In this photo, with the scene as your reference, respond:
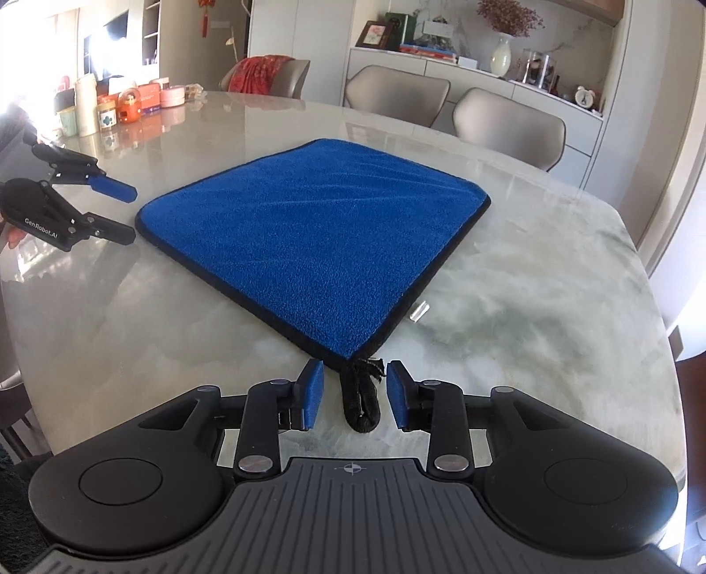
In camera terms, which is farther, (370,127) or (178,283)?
(370,127)

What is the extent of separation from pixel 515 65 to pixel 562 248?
1.484 metres

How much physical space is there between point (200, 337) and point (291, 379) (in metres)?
0.065

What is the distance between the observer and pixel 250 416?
0.075 meters

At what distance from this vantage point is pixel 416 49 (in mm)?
1340

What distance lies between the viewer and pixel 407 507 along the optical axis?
0.046m

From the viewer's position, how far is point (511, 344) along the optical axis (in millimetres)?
216

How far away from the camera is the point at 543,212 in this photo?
1.423 feet

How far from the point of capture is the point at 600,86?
1079 mm

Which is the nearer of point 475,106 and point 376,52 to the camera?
point 475,106

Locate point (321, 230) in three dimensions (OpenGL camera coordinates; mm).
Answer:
(-28, 53, -286)

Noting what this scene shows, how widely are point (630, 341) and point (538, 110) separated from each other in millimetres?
1205

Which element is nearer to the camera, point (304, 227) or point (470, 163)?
point (304, 227)

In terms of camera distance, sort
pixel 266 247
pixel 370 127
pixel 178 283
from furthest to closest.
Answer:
pixel 370 127 → pixel 266 247 → pixel 178 283

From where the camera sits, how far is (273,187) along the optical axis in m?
0.346

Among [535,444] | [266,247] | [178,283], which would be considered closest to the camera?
[535,444]

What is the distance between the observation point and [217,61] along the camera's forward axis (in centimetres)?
260.4

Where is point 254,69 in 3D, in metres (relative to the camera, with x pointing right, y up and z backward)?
(-0.462, 1.022, -1.227)

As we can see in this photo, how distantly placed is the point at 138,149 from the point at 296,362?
0.539 m

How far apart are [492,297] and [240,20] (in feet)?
12.471

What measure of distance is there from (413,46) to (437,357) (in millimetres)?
1757

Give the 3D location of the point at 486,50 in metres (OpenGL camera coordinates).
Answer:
(0.710, 1.289, -1.320)

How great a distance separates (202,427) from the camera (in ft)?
0.221
